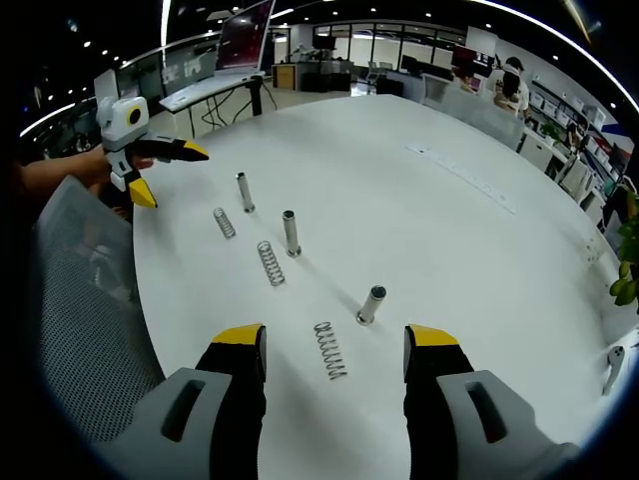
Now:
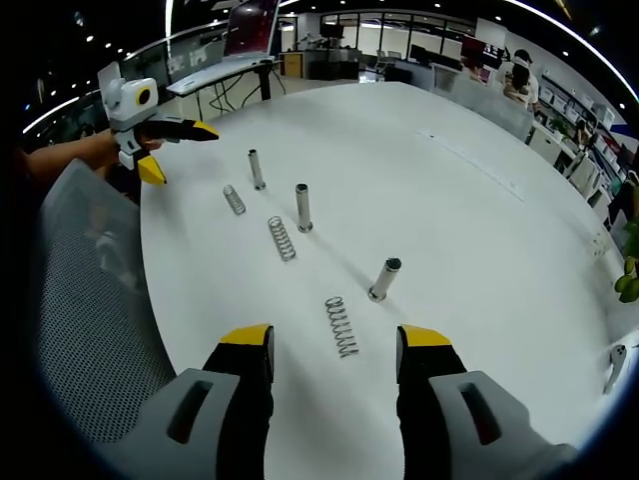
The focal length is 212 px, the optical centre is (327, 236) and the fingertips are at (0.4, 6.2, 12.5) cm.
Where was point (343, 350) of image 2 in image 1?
[333, 372]
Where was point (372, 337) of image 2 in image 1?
[361, 359]
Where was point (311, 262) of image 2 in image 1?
[299, 287]
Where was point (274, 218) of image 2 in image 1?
[263, 243]
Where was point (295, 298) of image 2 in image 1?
[284, 322]
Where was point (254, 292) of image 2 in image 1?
[244, 316]
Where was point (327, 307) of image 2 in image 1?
[316, 331]
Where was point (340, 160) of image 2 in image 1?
[330, 180]
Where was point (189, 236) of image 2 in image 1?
[180, 257]
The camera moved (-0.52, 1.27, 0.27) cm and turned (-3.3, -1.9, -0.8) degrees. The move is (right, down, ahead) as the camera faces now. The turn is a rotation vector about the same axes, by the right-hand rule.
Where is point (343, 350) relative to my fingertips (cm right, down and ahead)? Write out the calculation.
Match in image 1: (333, 372)
Lens distortion: too large to triangulate
Depth ≈ 15.4 cm
Right of the camera ≈ 1.3 cm
Down from the camera ≈ 9.2 cm
From the fingertips = (right, down, depth) - fingertips = (1.3, 9.2, 15.4) - (0.4, 6.2, 12.5) = (0.9, 3.0, 2.9) cm
If I closed now, would that point be between the fingertips? no
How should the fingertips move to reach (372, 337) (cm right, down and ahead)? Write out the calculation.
Match in image 1: (361, 359)
Lens distortion: too large to triangulate
Depth ≈ 16.0 cm
Right of the camera ≈ 3.8 cm
Down from the camera ≈ 8.5 cm
From the fingertips = (right, down, depth) - fingertips = (3.8, 8.5, 16.0) - (0.4, 6.2, 12.5) = (3.4, 2.3, 3.5) cm
If I closed now, would that point be between the fingertips? no
